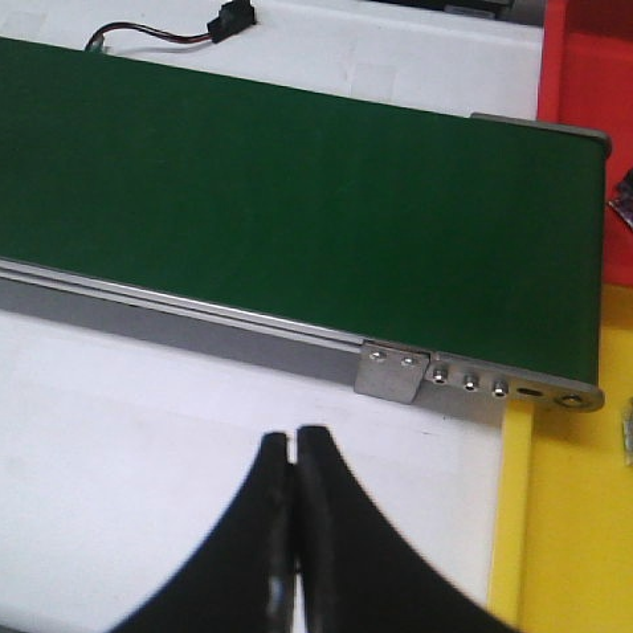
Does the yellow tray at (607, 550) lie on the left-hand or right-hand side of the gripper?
It's right for the yellow tray at (607, 550).

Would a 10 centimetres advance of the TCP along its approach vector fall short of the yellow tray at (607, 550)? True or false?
True

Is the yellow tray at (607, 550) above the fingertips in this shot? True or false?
False.

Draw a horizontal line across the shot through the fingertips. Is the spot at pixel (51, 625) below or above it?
In the shot, the spot at pixel (51, 625) is below the fingertips.

